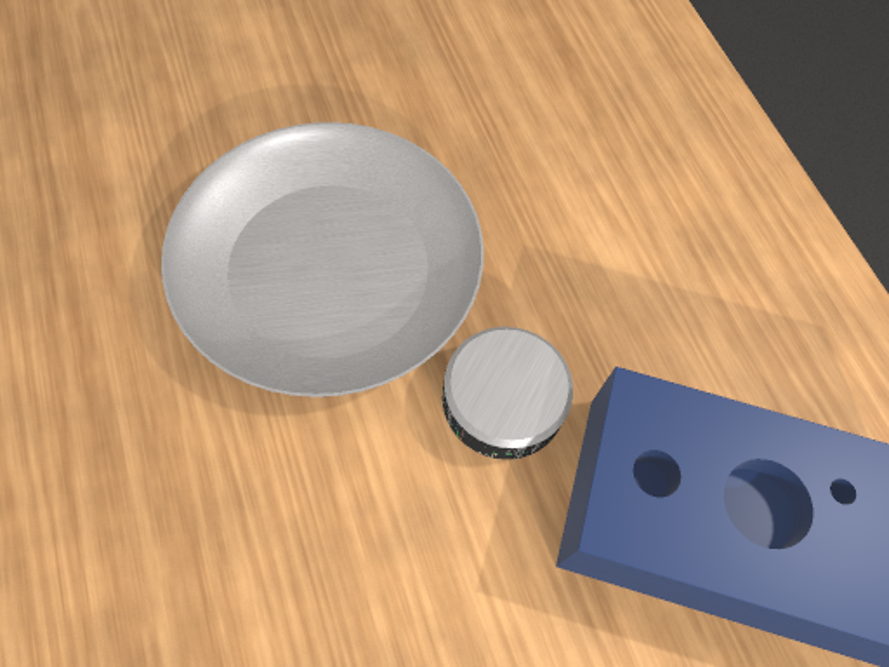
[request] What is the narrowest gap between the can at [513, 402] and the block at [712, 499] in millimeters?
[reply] 17
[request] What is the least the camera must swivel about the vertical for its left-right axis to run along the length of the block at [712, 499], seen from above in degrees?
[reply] 16
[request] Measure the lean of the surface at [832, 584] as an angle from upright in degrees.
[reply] 90
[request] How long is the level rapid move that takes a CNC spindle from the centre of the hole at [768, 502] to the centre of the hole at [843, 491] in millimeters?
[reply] 46
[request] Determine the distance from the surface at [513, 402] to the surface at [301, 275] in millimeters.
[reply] 186
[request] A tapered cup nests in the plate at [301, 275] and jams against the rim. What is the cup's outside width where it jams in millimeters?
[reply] 222
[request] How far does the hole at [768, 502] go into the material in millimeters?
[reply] 23
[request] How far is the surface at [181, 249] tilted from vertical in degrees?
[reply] 47
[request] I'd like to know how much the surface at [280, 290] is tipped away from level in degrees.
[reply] 0
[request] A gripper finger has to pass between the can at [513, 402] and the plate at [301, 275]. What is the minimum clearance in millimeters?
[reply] 8
